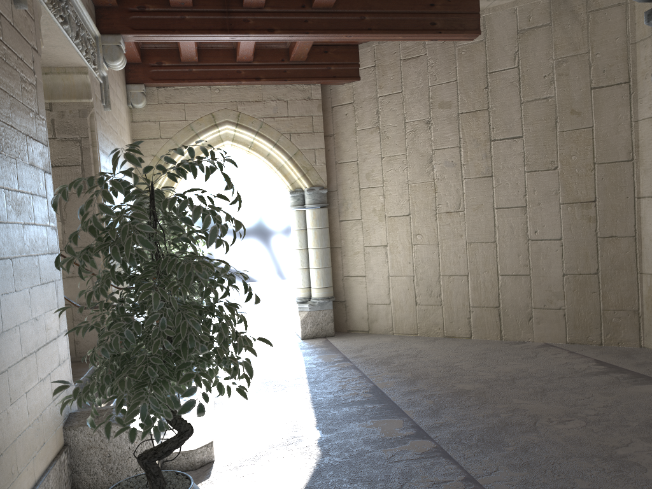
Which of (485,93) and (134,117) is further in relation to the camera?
(134,117)

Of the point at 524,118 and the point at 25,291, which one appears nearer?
the point at 25,291

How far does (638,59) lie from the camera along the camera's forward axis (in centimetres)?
492

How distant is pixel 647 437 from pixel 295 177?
179 inches

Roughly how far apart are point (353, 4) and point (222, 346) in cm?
384

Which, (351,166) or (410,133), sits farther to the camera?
(351,166)

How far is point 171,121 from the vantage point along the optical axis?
621 centimetres

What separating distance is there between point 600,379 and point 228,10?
13.7 feet

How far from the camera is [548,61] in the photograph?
5.33 meters

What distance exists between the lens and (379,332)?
662 cm

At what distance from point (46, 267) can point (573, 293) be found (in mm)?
4597

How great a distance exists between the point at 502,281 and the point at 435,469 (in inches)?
129

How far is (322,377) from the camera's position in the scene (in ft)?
15.9

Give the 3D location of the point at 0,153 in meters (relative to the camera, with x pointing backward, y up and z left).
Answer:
(-2.21, 0.46, 1.28)

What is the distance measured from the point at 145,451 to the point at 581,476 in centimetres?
201

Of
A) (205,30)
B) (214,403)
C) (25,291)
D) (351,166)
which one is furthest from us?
(351,166)

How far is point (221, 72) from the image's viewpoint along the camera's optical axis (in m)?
6.15

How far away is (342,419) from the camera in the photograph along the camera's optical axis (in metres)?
3.73

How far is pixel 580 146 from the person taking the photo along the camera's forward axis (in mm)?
5248

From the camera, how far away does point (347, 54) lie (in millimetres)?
6396

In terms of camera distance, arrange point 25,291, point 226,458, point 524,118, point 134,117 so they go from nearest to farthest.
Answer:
1. point 25,291
2. point 226,458
3. point 524,118
4. point 134,117

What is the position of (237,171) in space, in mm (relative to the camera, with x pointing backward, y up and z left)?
(-8206, 1443, 1283)

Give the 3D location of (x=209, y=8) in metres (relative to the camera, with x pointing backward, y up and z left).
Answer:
(-4.66, 2.17, 0.96)
